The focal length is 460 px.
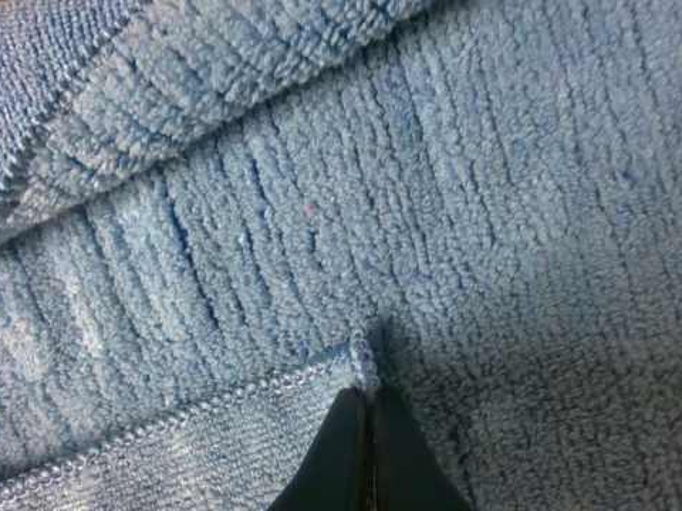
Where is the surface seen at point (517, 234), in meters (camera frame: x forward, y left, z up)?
(0.095, -0.037, 0.004)

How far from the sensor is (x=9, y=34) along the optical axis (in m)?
0.109

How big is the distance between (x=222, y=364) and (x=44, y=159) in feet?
0.191

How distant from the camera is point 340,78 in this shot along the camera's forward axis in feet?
0.321

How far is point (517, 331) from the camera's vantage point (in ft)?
0.320

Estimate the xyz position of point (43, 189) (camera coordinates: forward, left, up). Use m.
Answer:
(0.099, 0.062, 0.014)

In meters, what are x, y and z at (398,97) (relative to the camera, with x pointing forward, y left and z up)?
(0.097, -0.012, 0.034)

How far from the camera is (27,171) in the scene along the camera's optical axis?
0.098m

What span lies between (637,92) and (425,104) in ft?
0.139

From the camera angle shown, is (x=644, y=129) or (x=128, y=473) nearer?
(x=644, y=129)

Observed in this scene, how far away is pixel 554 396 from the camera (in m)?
0.098

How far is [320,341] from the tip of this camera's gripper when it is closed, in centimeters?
2.1

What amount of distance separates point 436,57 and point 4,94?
9.8cm

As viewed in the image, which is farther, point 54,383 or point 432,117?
point 54,383

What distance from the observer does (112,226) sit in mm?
112

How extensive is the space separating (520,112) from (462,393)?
61 mm

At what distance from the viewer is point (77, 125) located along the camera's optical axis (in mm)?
96

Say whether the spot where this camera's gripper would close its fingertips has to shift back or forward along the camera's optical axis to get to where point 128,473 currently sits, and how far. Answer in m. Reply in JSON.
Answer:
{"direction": "forward", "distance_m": 0.025}

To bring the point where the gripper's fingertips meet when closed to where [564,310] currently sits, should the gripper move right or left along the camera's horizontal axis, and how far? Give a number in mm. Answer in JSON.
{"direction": "right", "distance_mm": 43}

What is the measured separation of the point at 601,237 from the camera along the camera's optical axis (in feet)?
0.305

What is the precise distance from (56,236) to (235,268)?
4.6 centimetres

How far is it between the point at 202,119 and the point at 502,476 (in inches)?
3.99

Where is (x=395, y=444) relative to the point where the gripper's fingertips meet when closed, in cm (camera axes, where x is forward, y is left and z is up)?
(-2.7, -0.4, 0.6)

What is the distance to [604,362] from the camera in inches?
3.76

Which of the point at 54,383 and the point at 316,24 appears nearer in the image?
the point at 316,24
